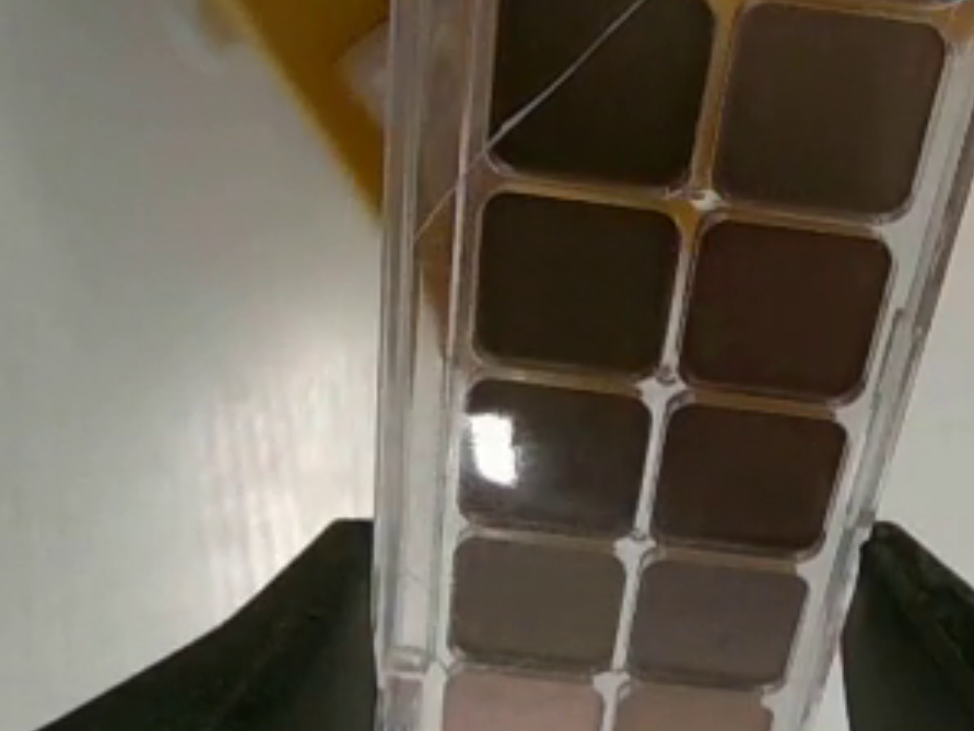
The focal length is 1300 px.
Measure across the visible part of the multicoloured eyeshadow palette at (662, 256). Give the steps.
Real span ≈ 5.2 cm
Endpoints: (387, 228), (935, 285)
Apparent span = sqrt((935 - 387)^2 + (285 - 228)^2) = 551 px
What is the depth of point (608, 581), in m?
0.138
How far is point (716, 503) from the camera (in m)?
0.133
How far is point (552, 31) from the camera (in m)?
0.109
